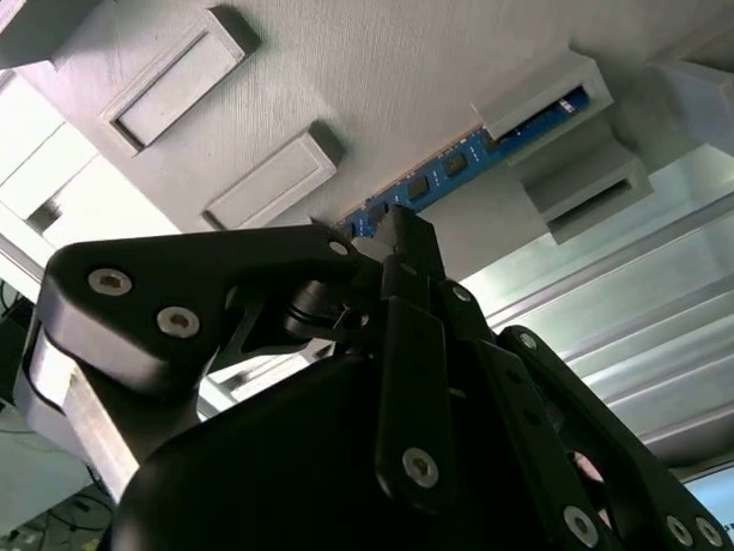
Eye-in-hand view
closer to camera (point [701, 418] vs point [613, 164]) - Point [613, 164]
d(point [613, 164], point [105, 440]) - 159 millimeters
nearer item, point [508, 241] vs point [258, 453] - Point [258, 453]
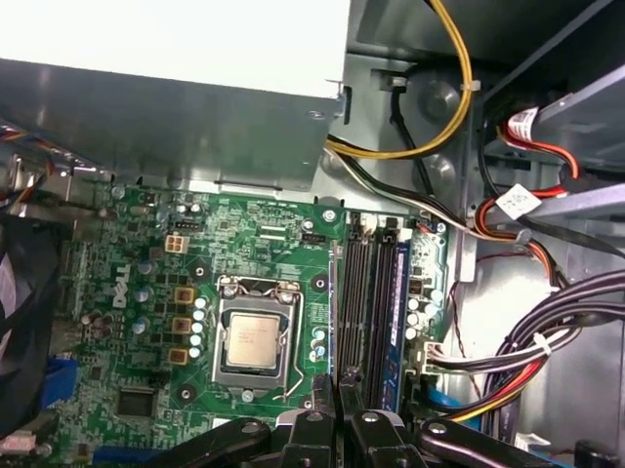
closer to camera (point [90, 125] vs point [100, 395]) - Point [90, 125]
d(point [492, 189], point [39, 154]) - 226 millimeters
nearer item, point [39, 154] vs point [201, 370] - Point [39, 154]
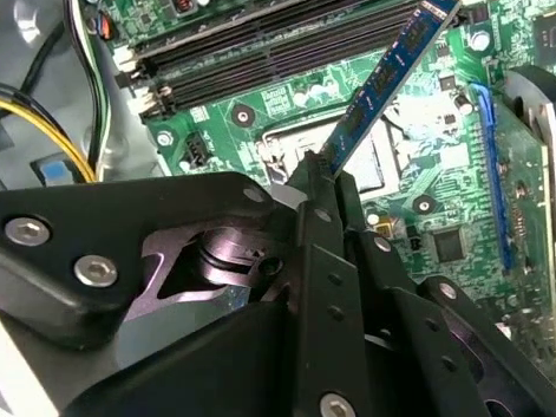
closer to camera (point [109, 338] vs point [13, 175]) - Point [109, 338]
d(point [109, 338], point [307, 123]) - 169 millimeters
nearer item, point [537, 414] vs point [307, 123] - Point [537, 414]
